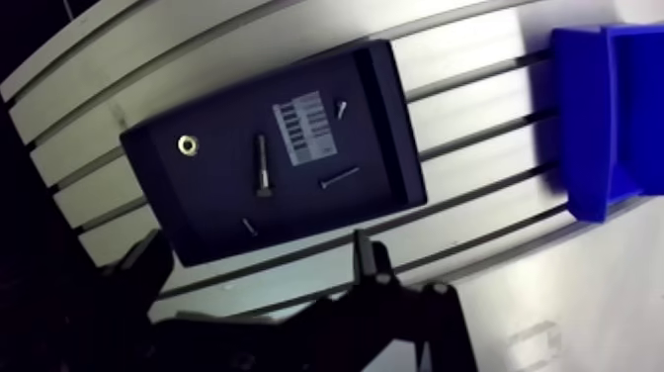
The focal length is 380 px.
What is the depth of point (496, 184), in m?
0.315
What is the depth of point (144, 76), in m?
0.273
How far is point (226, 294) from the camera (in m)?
0.355
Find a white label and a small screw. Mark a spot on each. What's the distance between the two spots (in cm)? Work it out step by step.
White label: pixel (300, 115), depth ~ 27.6 cm
Small screw: pixel (328, 182), depth ~ 29.4 cm
Offset across the image ~ 5.3 cm
Depth offset = 29.4 - 27.6 = 1.8 cm
Total distance = sqrt(offset across the image**2 + depth offset**2) = sqrt(5.3**2 + 1.8**2) = 5.6 cm
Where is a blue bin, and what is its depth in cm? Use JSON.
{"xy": [610, 55], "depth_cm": 18.7}
